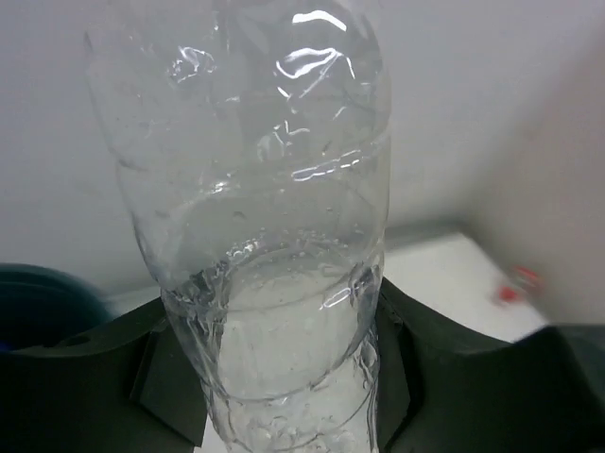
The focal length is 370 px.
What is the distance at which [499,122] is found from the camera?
2.479 feet

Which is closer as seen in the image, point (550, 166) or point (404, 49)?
point (404, 49)

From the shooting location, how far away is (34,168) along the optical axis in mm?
420

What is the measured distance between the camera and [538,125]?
829mm

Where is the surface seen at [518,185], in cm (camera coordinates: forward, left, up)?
(91.4, -52.8, 10.3)

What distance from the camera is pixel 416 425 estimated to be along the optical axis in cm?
6.8

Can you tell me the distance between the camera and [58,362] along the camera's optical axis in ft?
0.166

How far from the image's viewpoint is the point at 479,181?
0.889m

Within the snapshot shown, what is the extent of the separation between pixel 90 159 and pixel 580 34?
0.847m

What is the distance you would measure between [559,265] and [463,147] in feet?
1.255

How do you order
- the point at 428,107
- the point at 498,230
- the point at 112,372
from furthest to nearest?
1. the point at 498,230
2. the point at 428,107
3. the point at 112,372

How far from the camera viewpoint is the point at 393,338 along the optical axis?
0.082 m

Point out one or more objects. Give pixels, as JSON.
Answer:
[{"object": "clear bottle", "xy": [266, 245]}]

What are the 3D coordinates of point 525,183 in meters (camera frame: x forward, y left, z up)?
(0.898, -0.535, 0.106)

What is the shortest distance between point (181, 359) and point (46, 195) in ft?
1.501

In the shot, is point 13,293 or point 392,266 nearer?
point 13,293

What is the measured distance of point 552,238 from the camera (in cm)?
86.3

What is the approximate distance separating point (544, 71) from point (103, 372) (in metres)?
0.875
